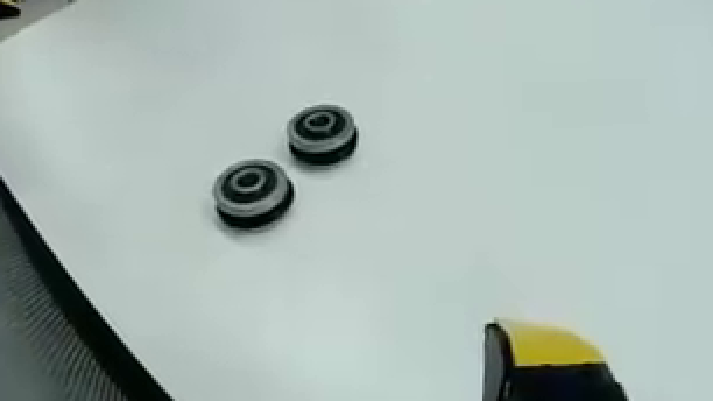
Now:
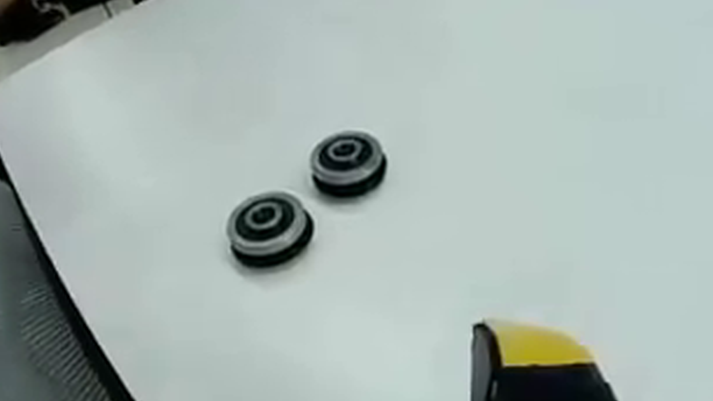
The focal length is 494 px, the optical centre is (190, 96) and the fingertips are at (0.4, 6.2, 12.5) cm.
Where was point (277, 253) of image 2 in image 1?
[259, 215]
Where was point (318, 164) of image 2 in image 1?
[294, 133]
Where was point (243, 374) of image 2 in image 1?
[236, 326]
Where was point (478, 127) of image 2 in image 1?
[443, 105]
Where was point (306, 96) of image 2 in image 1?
[271, 74]
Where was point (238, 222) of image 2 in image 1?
[224, 185]
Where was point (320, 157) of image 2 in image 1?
[296, 127]
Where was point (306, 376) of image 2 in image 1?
[295, 327]
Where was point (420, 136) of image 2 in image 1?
[390, 114]
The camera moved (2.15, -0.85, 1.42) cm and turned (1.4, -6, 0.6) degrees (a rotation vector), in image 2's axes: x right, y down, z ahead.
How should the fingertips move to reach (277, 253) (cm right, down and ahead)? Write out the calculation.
Match in image 1: (259, 215)
Lens distortion: small
Corrected for the turn = (259, 215) rotated by (-1.4, 6, -0.6) degrees = (315, 229)
Parallax in x = 315 − 277 = 38 px
Pixels from centre = 315 − 190 = 125 px
Depth = (focal length × move right − pixels from centre × move ahead) ÷ parallax = (494 × 2.15 − 125 × 1.42) ÷ 38 = (1062.1 − 177.5) ÷ 38 = 884.6 ÷ 38 = 23.3 cm
Right of the camera ≈ 4.3 cm
Down from the camera ≈ 7.7 cm
Offset = (right, down, depth) − fingertips = (4.3, 7.7, 23.3) − (0.4, 6.2, 12.5) = (3.9, 1.5, 10.8) cm
If I closed now, would that point be between the fingertips? no
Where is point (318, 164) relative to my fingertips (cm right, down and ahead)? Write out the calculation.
Match in image 1: (294, 133)
Lens distortion: small
Corrected for the turn = (294, 133) rotated by (-1.4, 6, -0.6) degrees = (350, 145)
Parallax in x = 350 − 318 = 32 px
Pixels from centre = 350 − 190 = 160 px
Depth = (focal length × move right − pixels from centre × move ahead) ÷ parallax = (494 × 2.15 − 160 × 1.42) ÷ 32 = (1062.1 − 227.2) ÷ 32 = 834.9 ÷ 32 = 26.1 cm
Right of the camera ≈ 6.9 cm
Down from the camera ≈ 3.7 cm
Offset = (right, down, depth) − fingertips = (6.9, 3.7, 26.1) − (0.4, 6.2, 12.5) = (6.5, -2.5, 13.6) cm
If I closed now, would that point be between the fingertips? no
